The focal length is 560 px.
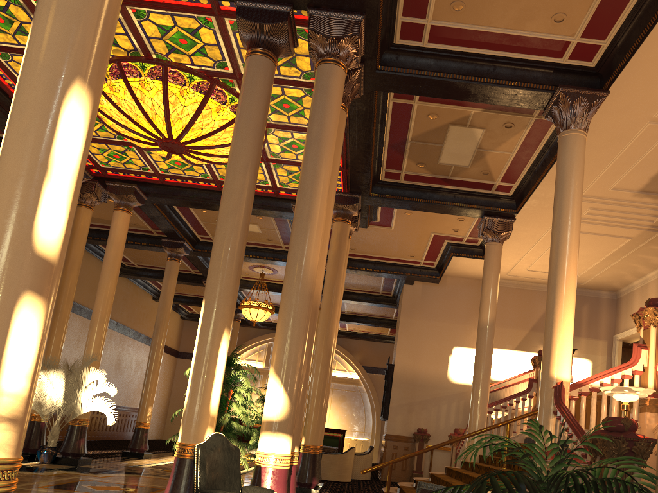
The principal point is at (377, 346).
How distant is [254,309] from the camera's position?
17.7m

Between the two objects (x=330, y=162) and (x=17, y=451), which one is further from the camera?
(x=330, y=162)

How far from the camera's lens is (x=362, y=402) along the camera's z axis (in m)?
27.6

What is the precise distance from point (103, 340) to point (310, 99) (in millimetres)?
6572

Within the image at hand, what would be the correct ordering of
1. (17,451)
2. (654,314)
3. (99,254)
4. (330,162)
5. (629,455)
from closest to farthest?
(17,451)
(629,455)
(330,162)
(654,314)
(99,254)

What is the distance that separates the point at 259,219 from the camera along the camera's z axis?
45.7 ft

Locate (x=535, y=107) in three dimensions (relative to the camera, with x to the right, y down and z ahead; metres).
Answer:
(2.20, -3.29, 7.71)

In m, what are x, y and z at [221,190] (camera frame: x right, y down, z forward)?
(-3.37, -3.41, 12.23)

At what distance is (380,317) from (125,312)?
32.8 feet

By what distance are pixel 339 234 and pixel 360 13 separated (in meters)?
5.02

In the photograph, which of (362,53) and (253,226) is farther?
(253,226)

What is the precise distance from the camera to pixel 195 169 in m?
11.4

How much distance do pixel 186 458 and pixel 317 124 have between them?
3.86 metres

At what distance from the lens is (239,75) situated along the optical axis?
815 centimetres

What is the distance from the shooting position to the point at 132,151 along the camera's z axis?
11.0 metres

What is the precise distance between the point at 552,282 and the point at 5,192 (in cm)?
596

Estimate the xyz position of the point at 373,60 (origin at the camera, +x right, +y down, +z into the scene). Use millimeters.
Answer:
(-51, -3639, 7120)

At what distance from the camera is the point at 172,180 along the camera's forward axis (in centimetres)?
1209

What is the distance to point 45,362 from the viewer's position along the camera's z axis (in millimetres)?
10686

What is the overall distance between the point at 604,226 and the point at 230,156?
9.10 metres

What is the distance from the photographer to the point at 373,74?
7382 millimetres

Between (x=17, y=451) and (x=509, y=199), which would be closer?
(x=17, y=451)

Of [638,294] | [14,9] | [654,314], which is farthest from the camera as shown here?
[638,294]
